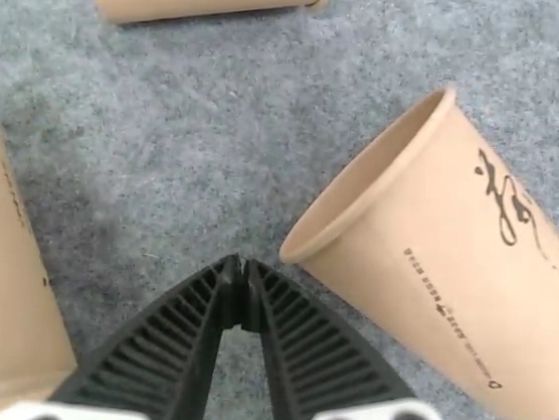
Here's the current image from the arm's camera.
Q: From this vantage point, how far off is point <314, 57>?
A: About 200 mm.
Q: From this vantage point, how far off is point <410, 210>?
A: About 113 mm.
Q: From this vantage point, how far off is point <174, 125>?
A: About 178 mm.
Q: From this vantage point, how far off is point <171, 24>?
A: About 192 mm.
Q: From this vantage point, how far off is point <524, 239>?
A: About 120 mm.
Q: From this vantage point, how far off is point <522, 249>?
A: About 119 mm.
